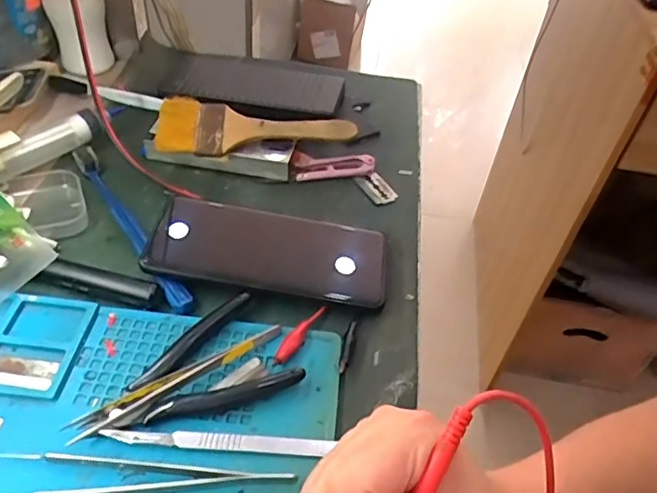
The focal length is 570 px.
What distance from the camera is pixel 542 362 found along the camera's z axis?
1.21m

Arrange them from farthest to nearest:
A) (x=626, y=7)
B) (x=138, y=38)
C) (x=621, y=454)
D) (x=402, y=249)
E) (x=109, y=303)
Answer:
1. (x=626, y=7)
2. (x=138, y=38)
3. (x=402, y=249)
4. (x=109, y=303)
5. (x=621, y=454)

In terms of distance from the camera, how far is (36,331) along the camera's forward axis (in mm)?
349

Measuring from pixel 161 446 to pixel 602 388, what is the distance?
3.843 ft

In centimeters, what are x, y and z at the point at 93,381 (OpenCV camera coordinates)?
(-13.8, 7.9, 33.2)

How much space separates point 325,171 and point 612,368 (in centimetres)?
97.9

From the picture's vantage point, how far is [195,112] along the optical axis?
0.48m

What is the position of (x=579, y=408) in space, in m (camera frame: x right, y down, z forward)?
(0.565, 0.365, 1.273)

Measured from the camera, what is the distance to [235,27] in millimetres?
1194

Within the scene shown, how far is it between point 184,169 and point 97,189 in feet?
0.23

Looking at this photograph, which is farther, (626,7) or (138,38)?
(626,7)

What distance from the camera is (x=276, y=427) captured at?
31.9cm

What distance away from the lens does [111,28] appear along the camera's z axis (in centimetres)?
57.4

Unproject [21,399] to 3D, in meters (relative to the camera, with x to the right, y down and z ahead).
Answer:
(-0.174, 0.086, 0.319)

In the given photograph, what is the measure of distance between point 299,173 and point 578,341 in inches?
34.91

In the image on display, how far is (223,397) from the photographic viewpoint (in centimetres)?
32.6

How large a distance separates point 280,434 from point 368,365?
0.234 feet

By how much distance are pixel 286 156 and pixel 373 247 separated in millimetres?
119

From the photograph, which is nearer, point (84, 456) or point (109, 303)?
point (84, 456)

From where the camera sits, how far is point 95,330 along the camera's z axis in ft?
1.17

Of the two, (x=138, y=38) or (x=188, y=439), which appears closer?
(x=188, y=439)

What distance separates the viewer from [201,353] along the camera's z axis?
1.147 ft

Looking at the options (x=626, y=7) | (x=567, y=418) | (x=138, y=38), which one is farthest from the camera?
(x=567, y=418)
